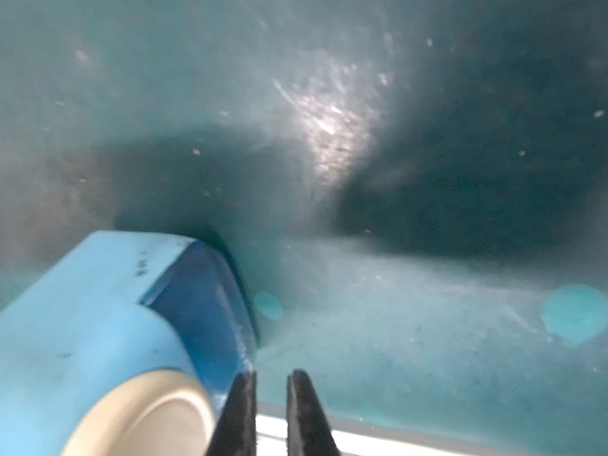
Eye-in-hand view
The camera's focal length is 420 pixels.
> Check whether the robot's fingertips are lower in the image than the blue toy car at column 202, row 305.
Yes.
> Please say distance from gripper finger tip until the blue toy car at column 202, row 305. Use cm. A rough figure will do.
Estimated at 4 cm.
